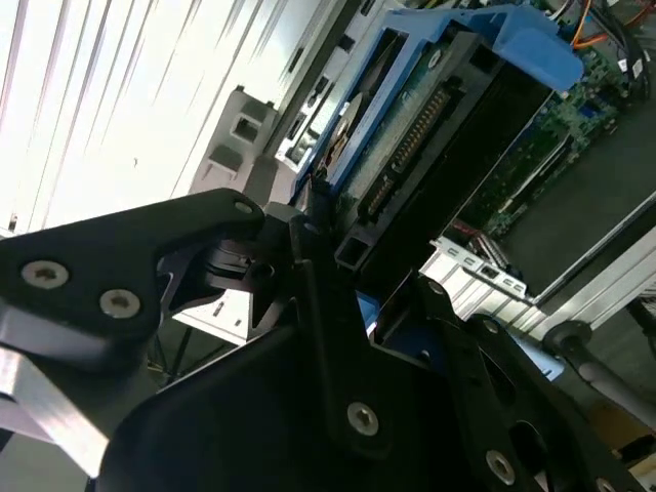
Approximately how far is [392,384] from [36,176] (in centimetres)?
62.0

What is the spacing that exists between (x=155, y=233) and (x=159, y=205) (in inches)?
0.44

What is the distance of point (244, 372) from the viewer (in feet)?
0.238

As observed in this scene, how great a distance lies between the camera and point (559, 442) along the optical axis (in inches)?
3.56

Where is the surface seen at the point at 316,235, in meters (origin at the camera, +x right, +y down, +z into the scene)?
(-0.003, -0.002, 0.119)

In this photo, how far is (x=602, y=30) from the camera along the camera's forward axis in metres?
0.403

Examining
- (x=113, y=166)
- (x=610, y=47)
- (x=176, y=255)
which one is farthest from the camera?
(x=113, y=166)

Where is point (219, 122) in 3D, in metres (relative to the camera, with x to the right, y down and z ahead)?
(-0.132, -0.149, 0.502)

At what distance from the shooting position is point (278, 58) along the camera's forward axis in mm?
470

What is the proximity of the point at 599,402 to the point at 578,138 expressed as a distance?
216.5 cm

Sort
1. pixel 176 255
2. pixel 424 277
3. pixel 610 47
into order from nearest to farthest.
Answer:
pixel 176 255
pixel 424 277
pixel 610 47

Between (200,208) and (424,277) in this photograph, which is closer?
(200,208)

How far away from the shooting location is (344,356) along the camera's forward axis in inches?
3.04

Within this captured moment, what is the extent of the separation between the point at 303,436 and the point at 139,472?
0.083 ft

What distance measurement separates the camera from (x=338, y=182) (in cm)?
15.8

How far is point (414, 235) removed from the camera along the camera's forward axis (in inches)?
4.93

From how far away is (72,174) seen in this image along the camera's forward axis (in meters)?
0.540

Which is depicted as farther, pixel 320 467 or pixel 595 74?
pixel 595 74

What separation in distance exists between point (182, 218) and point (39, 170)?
56.8 cm

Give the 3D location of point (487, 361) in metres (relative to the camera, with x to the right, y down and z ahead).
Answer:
(0.044, 0.033, 0.111)

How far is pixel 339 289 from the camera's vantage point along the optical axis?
0.096m

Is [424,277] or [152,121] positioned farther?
[152,121]

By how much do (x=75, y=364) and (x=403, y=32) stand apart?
0.159 m
